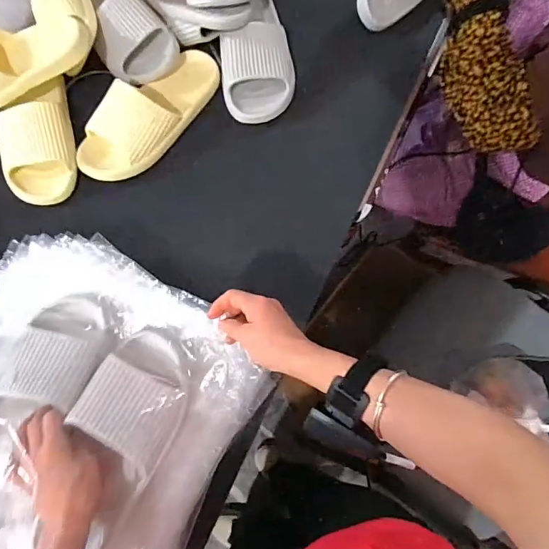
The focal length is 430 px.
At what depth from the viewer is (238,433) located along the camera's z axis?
0.479m

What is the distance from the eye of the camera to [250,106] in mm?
674

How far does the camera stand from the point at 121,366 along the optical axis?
457 millimetres

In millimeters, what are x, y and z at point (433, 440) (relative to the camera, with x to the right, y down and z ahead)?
(123, 131, 342)

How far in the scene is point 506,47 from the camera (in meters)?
0.656

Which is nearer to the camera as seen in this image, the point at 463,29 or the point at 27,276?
the point at 27,276

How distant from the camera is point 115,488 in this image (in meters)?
0.424

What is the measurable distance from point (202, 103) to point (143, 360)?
0.412 metres

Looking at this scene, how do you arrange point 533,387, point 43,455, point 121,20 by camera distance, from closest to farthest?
point 43,455 < point 121,20 < point 533,387

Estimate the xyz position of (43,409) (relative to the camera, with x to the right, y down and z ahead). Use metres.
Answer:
(-0.244, 0.142, 0.424)

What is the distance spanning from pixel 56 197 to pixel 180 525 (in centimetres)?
47.4

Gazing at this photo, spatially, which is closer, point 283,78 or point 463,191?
point 283,78

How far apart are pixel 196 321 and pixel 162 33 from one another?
44.1 cm

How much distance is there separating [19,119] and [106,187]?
0.481 feet

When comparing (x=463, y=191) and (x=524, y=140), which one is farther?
(x=463, y=191)

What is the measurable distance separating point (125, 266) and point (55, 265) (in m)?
0.087

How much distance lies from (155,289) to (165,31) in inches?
16.03

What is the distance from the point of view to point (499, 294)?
3.289ft

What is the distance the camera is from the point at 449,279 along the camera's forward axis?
1.048m

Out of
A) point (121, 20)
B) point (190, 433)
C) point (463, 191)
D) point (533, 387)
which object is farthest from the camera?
point (463, 191)

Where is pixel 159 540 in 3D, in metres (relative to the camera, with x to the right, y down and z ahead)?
(-0.125, 0.288, 0.437)

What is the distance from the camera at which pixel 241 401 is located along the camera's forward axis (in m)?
0.485

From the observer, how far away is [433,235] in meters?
1.052
